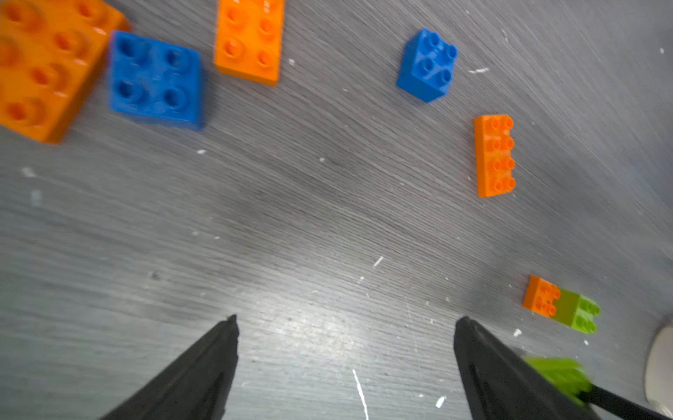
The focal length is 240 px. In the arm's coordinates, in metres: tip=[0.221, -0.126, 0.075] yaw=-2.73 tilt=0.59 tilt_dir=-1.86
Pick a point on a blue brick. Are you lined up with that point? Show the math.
Blue brick: at (428, 58)
Where the gripper would land: (304, 282)
Offset right in the image ≈ 0.078 m
Offset up in the image ≈ 0.136 m
Image right, in the arm's axes = (cos(yaw), sin(yaw)) = (cos(-2.73), sin(-2.73)) = (-0.916, -0.400)
Image up, in the arm's axes = (-sin(yaw), cos(yaw)) = (0.400, -0.916)
Move = offset right × image right + offset up × image up = 0.078 × (-0.916, -0.400) + 0.136 × (0.400, -0.916) = (-0.017, -0.156) m
New position = tip + move = (0.221, -0.126) + (-0.017, -0.156) = (0.204, -0.282) m
Length of the move = √((-0.017)² + (-0.156)²) = 0.157 m
Lined up (within 0.02 m)? 0.157 ≥ 0.02, so no
